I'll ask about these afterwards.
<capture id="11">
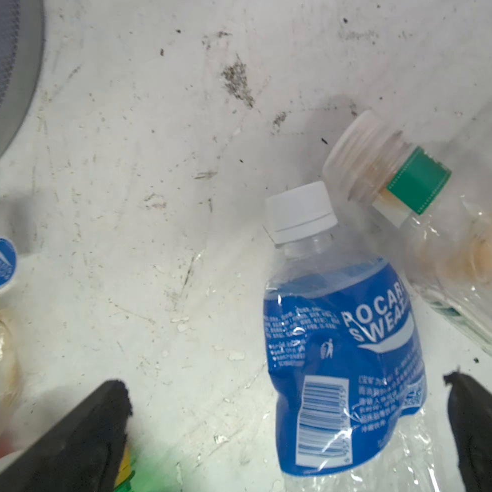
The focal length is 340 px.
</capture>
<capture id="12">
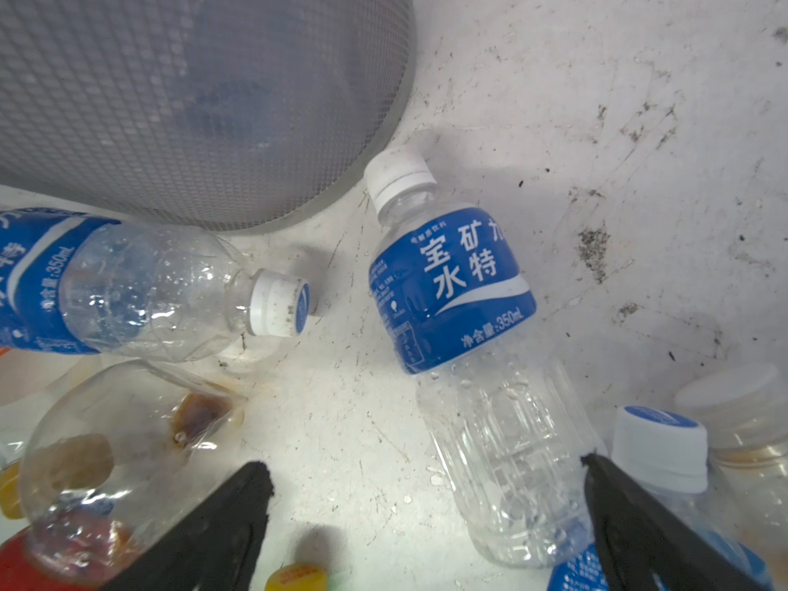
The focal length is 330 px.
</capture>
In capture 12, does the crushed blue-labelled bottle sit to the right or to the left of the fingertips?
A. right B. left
B. left
